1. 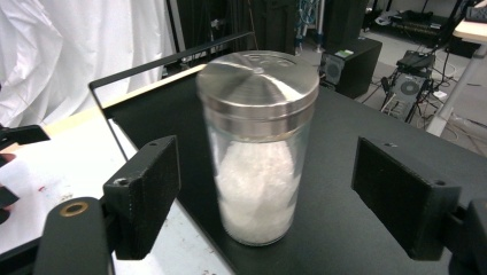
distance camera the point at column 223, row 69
0.3 ft
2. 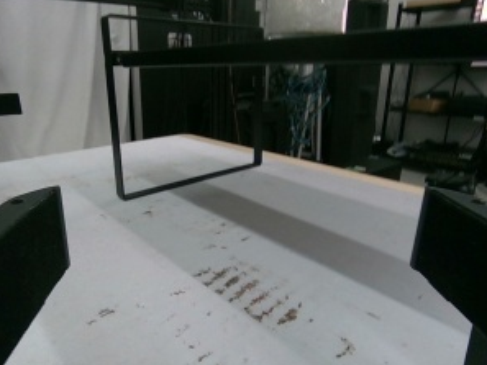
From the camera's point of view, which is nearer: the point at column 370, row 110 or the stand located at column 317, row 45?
the stand located at column 317, row 45
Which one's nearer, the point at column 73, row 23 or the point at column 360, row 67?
the point at column 73, row 23
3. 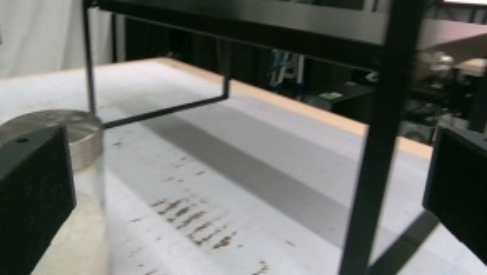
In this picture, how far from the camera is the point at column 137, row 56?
6.9 ft
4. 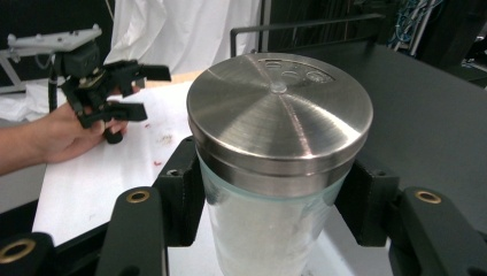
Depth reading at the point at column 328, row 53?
1.0 ft
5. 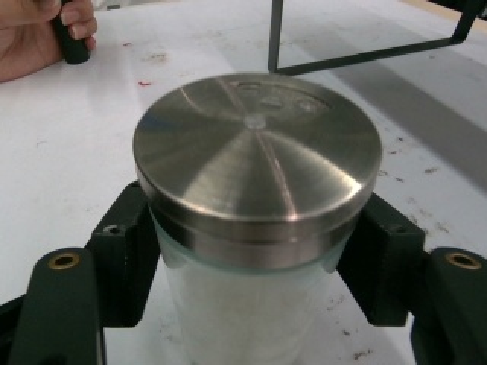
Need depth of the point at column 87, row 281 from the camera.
0.2 ft
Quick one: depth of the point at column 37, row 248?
0.5 ft
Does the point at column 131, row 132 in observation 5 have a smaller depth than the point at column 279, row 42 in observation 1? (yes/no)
yes
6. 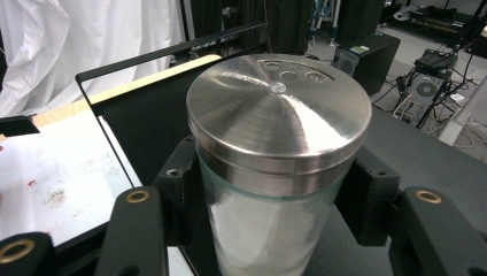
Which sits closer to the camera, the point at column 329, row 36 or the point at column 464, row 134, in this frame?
the point at column 464, row 134
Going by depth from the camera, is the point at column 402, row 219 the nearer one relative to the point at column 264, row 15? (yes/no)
yes
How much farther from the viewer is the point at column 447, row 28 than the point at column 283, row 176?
7.0 ft
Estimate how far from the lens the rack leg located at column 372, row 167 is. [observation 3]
0.6 ft
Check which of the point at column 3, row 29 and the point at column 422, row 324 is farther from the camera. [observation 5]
the point at column 3, row 29
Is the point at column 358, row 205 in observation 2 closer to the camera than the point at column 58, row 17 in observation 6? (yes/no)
yes
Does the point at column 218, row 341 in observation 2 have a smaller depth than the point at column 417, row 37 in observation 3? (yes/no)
no
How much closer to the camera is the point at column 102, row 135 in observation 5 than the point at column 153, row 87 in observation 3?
1.1 ft
